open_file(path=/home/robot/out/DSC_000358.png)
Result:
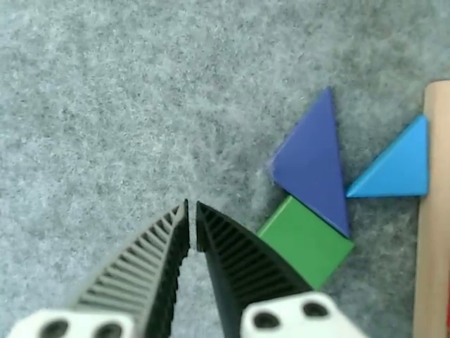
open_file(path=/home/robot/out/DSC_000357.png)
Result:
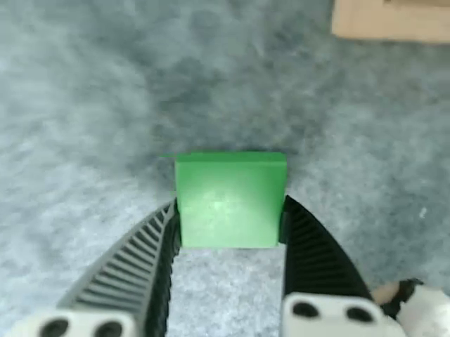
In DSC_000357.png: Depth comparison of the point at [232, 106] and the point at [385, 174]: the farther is the point at [385, 174].
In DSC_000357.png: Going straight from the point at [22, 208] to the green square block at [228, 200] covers 7.6 cm.
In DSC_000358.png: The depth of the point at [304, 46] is 14.7 cm.
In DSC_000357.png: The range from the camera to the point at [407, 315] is 17.1 cm.
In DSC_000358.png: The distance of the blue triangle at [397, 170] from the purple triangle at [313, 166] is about 3.5 cm.
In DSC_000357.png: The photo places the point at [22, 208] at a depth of 11.8 cm.
